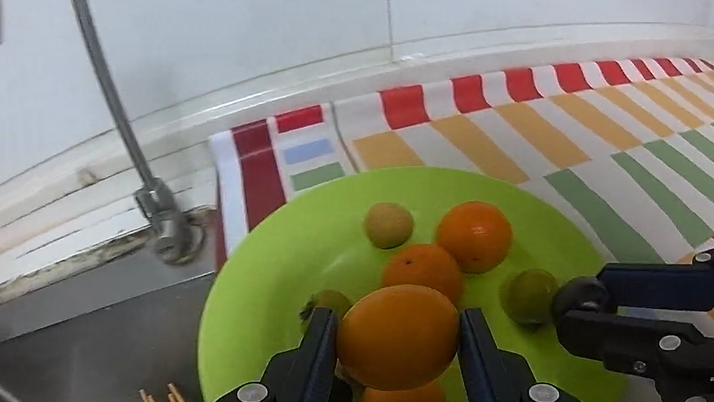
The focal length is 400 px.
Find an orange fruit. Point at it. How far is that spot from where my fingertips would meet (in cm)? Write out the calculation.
Where the fingertips would meet: pixel (396, 321), depth: about 13.1 cm
Orange fruit: pixel (396, 340), depth: about 10.0 cm
Forward = object depth - fingertip depth = 10.0 - 13.1 = -3.1 cm
Right of the fingertips: about 0.0 cm
Down from the fingertips: about -0.3 cm
Total distance = sqrt(forward^2 + right^2 + down^2) = sqrt((-3.1)^2 + 0.0^2 + (-0.3)^2) = 3.1 cm
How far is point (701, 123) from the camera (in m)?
0.356
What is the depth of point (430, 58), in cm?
36.3
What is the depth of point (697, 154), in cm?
31.1
